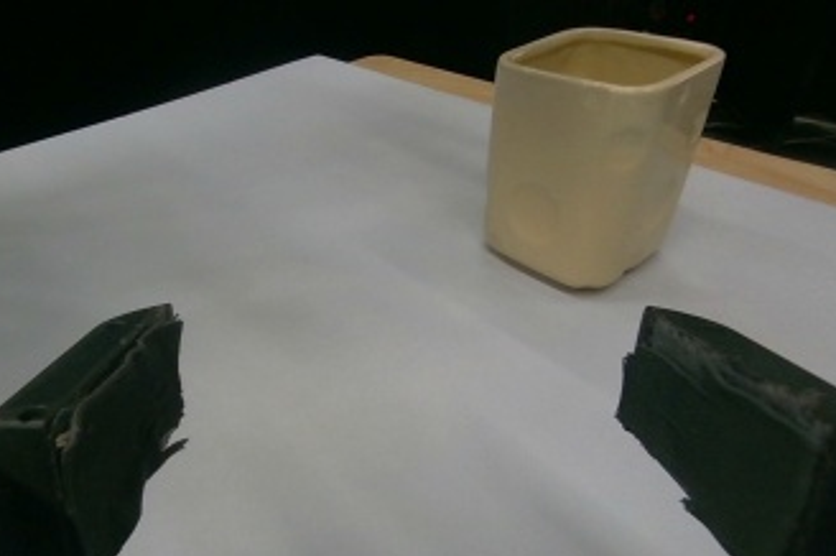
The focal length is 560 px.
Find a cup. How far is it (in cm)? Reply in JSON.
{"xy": [602, 90], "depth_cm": 22.6}
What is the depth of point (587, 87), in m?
0.230
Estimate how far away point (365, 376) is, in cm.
26.1
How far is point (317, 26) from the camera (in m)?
0.839
